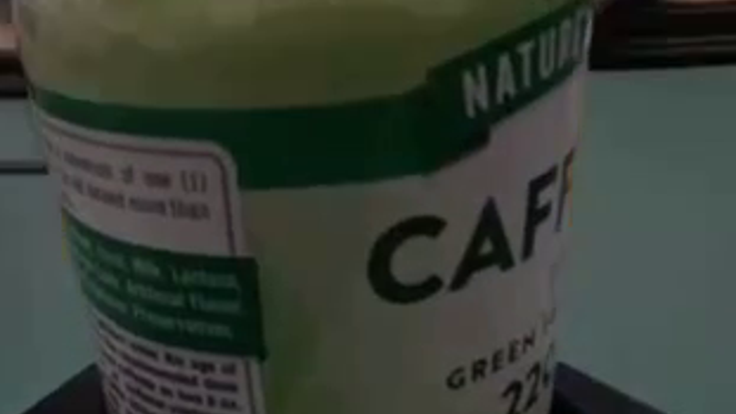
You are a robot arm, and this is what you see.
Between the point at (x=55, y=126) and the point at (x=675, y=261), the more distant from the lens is the point at (x=675, y=261).
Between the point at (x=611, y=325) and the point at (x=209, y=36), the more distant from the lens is the point at (x=611, y=325).
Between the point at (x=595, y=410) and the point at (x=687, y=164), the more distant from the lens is the point at (x=687, y=164).
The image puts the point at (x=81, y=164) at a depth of 5.9 centimeters.
